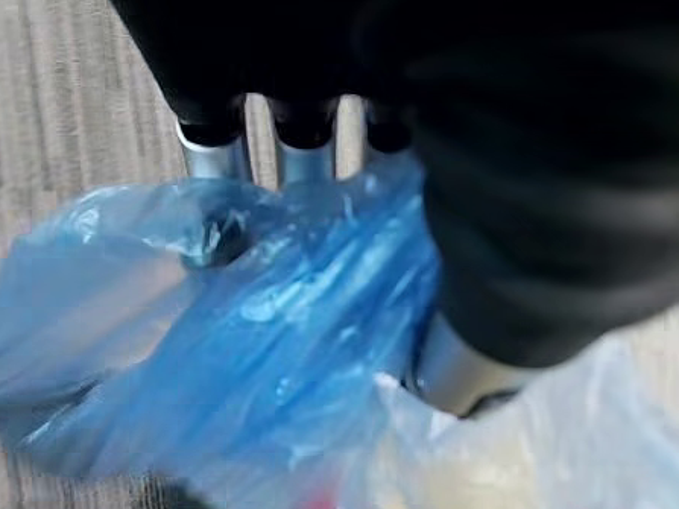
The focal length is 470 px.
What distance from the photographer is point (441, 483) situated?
12.1 centimetres

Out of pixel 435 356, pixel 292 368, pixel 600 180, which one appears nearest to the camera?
pixel 600 180

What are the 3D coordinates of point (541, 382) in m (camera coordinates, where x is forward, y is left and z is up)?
(0.151, -0.068, -0.043)

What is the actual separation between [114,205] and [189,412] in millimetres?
56

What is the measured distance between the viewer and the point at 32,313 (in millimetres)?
131

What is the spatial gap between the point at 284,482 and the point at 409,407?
3.9 cm

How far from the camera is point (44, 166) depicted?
574 millimetres

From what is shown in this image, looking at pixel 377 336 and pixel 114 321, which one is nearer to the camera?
pixel 377 336

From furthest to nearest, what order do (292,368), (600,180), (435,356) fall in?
(292,368) > (435,356) > (600,180)

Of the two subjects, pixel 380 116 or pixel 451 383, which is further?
pixel 380 116

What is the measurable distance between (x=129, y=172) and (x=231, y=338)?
22.44 inches

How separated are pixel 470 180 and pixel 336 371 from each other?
64 millimetres

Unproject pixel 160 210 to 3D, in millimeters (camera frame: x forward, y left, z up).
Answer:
(123, 44, 10)

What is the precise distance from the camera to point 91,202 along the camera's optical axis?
13.1 centimetres

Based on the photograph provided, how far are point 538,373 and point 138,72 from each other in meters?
0.68

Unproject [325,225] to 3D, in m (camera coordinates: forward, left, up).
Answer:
(0.113, 0.003, 0.007)

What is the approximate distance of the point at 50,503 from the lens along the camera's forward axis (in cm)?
53.2

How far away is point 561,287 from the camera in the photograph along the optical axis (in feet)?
0.18

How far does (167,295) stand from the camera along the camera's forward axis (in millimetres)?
121

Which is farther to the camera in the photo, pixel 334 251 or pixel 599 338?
pixel 334 251

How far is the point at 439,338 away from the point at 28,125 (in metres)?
0.62

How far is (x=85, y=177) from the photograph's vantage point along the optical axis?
1.952 feet

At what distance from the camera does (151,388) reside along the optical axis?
123 mm
